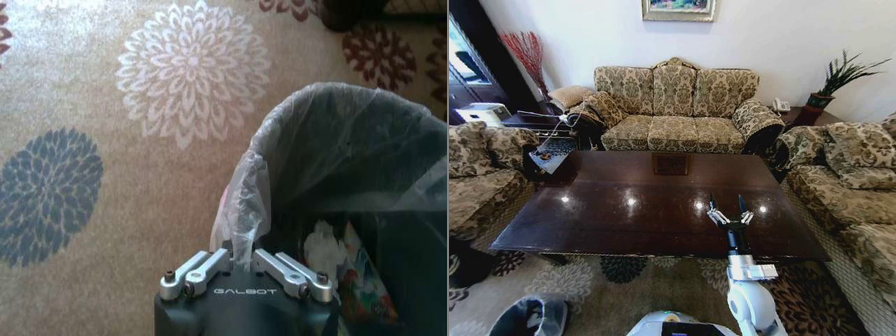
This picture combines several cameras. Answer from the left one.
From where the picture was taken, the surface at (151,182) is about 0.52 meters away.
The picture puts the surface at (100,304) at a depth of 0.43 meters.
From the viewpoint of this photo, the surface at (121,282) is 0.44 meters away.
